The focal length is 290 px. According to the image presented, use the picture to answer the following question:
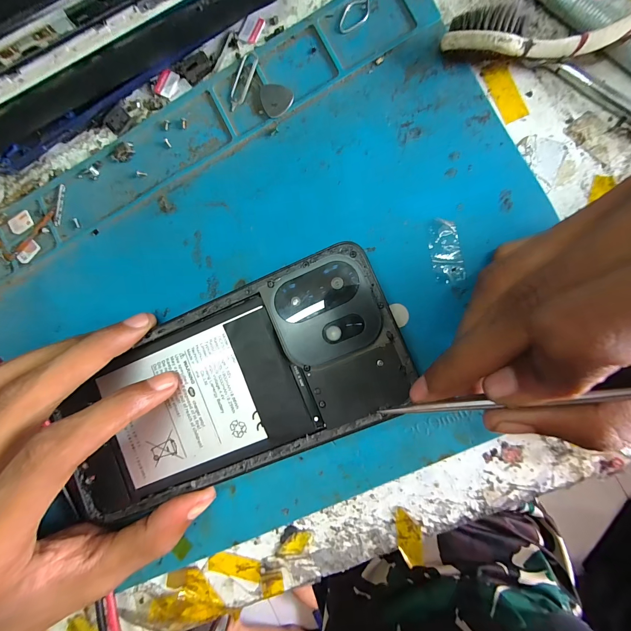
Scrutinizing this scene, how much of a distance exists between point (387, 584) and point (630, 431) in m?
0.343

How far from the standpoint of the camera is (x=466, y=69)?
0.123m

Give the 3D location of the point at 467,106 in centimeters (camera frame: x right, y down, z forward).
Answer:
(6.4, -8.8, 12.2)

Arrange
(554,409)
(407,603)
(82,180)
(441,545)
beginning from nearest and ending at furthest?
1. (554,409)
2. (82,180)
3. (407,603)
4. (441,545)

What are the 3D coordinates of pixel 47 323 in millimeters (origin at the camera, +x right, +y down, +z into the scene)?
(-134, 4, 145)

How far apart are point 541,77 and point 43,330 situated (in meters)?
0.254

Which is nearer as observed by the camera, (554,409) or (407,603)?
(554,409)

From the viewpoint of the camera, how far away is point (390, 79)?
0.414ft

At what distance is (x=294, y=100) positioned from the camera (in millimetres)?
131

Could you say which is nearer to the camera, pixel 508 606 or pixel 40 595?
pixel 40 595

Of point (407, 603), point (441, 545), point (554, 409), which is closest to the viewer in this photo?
point (554, 409)

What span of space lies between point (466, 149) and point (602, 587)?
1.369 m

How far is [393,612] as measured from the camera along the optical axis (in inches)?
10.81

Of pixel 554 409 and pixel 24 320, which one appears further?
pixel 24 320

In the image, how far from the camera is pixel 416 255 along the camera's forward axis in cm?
12.5

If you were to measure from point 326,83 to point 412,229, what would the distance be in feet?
0.250

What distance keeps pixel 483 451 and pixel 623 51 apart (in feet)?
0.543

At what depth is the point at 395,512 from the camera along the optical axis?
0.125m

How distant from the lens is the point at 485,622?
0.239 m

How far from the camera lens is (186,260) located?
0.137 metres

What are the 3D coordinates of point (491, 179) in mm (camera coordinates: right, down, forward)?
(73, -57, 120)

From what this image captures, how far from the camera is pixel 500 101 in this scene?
12.2cm

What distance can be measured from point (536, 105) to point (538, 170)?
0.090 feet
